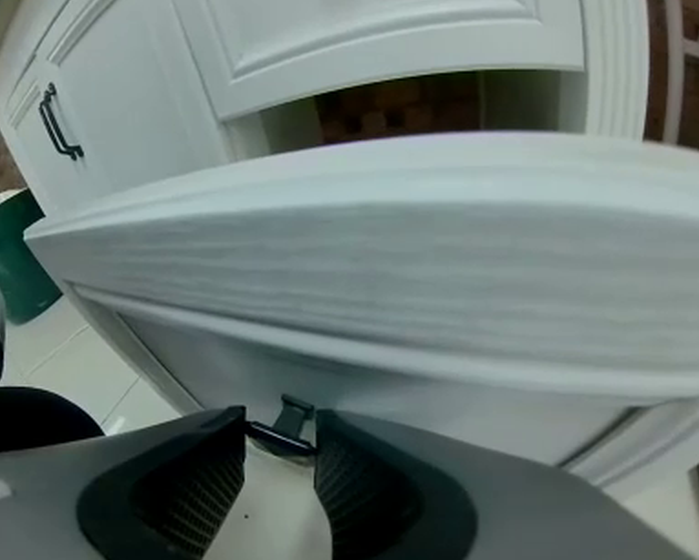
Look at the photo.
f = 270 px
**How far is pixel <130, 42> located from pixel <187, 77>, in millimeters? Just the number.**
88

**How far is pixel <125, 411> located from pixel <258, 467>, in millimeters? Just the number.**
341

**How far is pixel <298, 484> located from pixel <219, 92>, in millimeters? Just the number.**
485

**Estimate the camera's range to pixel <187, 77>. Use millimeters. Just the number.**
193

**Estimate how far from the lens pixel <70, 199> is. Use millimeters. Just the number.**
355

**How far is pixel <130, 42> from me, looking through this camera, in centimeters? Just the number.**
17.0

